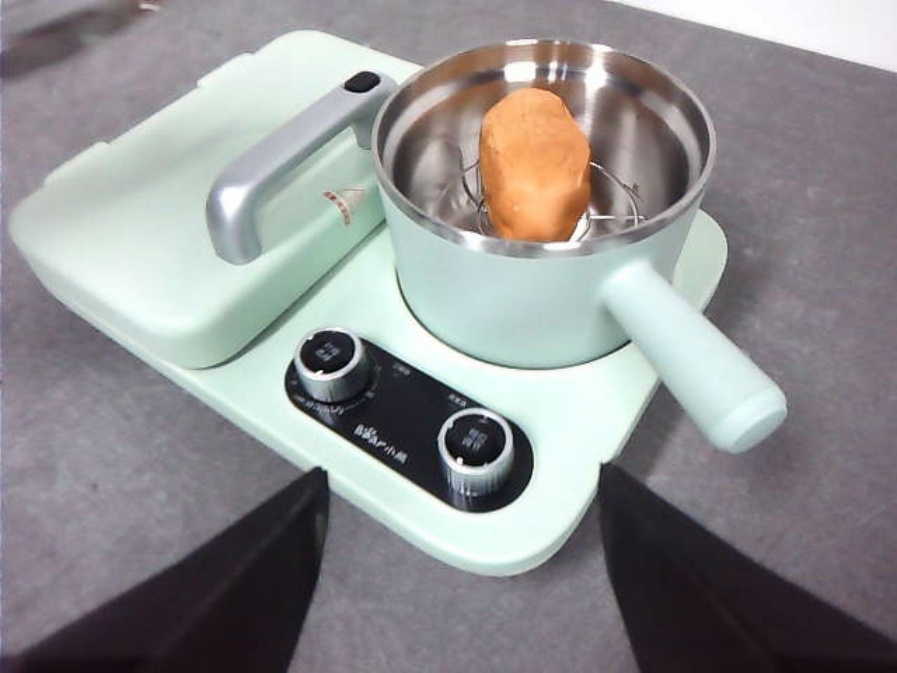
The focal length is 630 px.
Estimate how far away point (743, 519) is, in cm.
32.3
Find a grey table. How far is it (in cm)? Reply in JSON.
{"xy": [126, 476], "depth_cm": 35.1}
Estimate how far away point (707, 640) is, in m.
0.077
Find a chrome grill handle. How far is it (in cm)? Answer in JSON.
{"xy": [290, 143], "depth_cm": 32.0}
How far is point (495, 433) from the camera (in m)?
0.276
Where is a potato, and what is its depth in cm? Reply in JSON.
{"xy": [534, 160], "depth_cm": 29.0}
